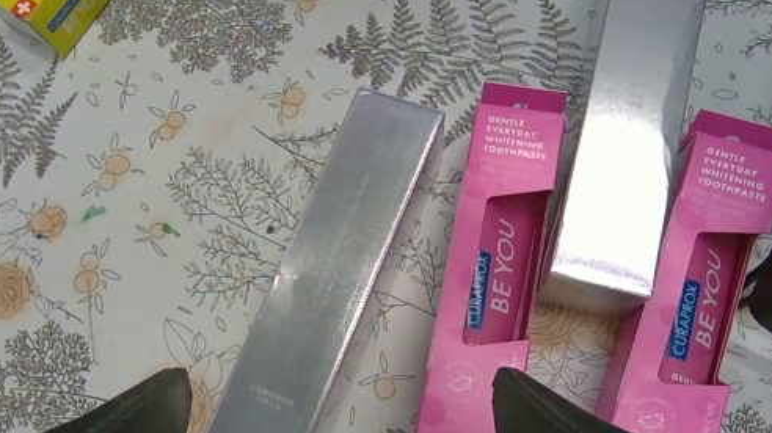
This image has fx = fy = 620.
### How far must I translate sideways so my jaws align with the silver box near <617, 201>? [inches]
right 4.1 inches

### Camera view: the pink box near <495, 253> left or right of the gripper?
right

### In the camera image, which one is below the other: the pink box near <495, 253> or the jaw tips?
the jaw tips

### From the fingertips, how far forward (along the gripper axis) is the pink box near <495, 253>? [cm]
9.4 centimetres

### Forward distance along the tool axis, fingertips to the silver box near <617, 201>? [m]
0.098 metres

